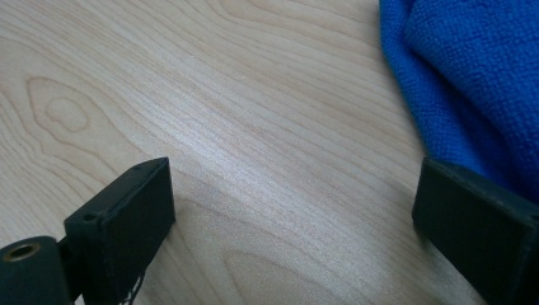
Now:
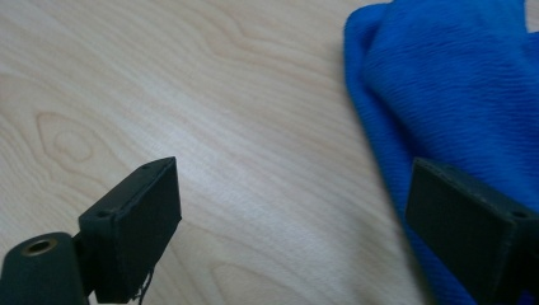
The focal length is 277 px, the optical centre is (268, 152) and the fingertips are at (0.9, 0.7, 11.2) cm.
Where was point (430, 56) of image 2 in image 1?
[500, 3]
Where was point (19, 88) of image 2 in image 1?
[9, 50]
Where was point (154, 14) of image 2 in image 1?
out of view
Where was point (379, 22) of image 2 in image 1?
out of view
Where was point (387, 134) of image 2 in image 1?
[435, 103]
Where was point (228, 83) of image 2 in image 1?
[244, 46]
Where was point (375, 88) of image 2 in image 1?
[422, 47]
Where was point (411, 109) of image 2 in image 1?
[472, 70]
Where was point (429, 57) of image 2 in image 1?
[498, 4]
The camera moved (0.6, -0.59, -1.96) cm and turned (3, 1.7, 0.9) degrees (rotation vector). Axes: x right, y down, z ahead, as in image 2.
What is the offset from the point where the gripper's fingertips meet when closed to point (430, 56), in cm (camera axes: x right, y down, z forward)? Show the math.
Match in image 1: (500, 3)
Lens distortion: small
Without the rotation = (500, 3) rotated by (-3, -1.7, -0.9) degrees = (478, 21)
Disparity in x = 478 - 430 = 48 px
Pixels from centre = 478 - 268 = 210 px
Depth = (focal length * move right - pixels from centre * move ahead) / disparity = (277 * 0.6 - 210 * (-1.96)) / 48 = (166.2 - (-411.6)) / 48 = 577.8 / 48 = 12.0 cm
Right of the camera = (x - centre x) * depth / focal length = (430 - 268) * 12.0 / 277 = 7.0 cm
Down from the camera = (y - centre y) * depth / focal length = (56 - 152) * 12.0 / 277 = -4.2 cm
From the fingertips = (right, down, depth) - fingertips = (7.0, -4.2, 12.0) - (0.9, 0.7, 11.2) = (6.1, -4.9, 0.8) cm
Between the fingers? no
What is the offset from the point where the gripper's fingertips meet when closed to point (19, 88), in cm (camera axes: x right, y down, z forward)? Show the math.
Match in image 1: (9, 50)
Lens distortion: small
Without the rotation = (9, 50) rotated by (-3, -1.7, -0.9) degrees = (-4, 68)
Disparity in x = -4 - 19 = -23 px
Pixels from centre = -4 - 268 = -272 px
Depth = (focal length * move right - pixels from centre * move ahead) / disparity = (277 * 0.6 - (-272) * (-1.96)) / (-23) = (166.2 - 533.12) / (-23) = -366.92 / (-23) = 16.0 cm
Right of the camera = (x - centre x) * depth / focal length = (19 - 268) * 16.0 / 277 = -14.4 cm
Down from the camera = (y - centre y) * depth / focal length = (88 - 152) * 16.0 / 277 = -3.7 cm
From the fingertips = (right, down, depth) - fingertips = (-14.4, -3.7, 16.0) - (0.9, 0.7, 11.2) = (-15.3, -4.4, 4.8) cm
Between the fingers? no
